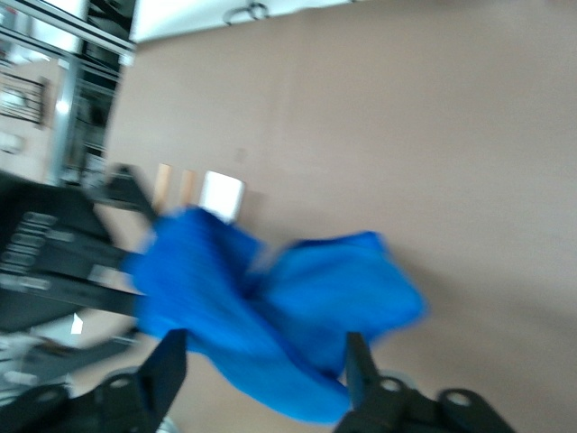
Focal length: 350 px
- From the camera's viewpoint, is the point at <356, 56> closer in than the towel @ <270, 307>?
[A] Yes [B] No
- B
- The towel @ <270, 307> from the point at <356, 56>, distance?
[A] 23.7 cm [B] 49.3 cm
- B
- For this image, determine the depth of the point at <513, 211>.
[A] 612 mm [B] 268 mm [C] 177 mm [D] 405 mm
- D
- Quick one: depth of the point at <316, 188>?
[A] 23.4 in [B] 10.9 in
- A
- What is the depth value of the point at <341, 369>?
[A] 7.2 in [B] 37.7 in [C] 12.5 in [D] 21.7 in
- A
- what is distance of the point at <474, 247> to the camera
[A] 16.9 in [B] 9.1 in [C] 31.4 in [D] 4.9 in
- A
